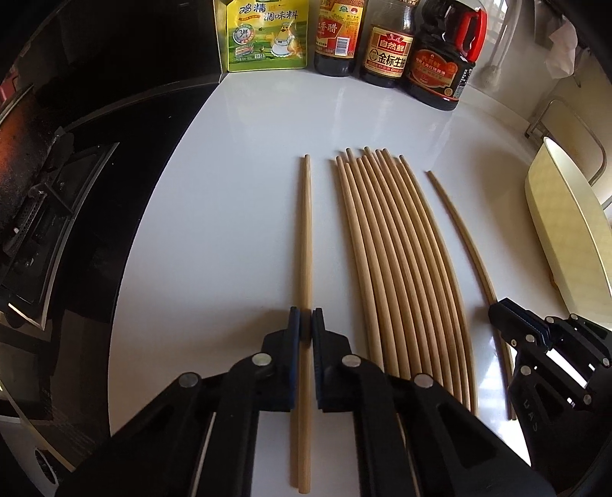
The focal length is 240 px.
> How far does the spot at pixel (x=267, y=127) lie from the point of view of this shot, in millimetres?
I'd say 204 millimetres.
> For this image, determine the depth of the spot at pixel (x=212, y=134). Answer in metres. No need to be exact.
That's 0.20 metres.
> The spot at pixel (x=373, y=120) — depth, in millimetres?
Looks like 223 millimetres.
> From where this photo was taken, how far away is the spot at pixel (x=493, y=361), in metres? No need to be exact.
Somewhere near 0.12 metres.
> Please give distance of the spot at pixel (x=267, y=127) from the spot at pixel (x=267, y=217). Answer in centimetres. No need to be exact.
Best guess: 11 centimetres.
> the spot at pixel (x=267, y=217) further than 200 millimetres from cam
no
